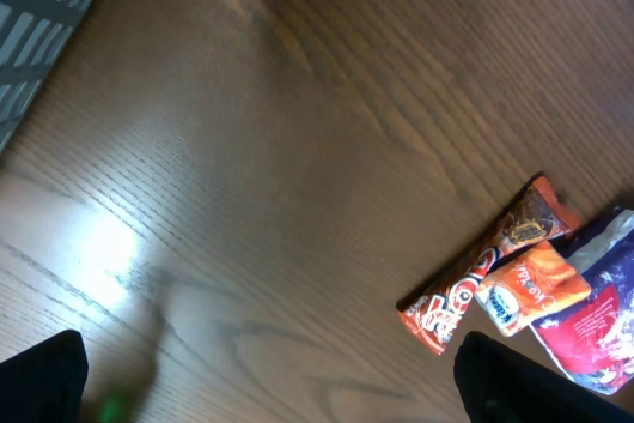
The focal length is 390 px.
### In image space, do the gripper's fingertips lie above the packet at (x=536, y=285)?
no

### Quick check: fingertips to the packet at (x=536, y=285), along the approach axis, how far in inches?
7in

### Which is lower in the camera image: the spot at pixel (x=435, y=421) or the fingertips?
the spot at pixel (x=435, y=421)

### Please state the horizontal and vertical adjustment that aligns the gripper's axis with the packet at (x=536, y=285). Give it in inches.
right by 9in, down by 5in

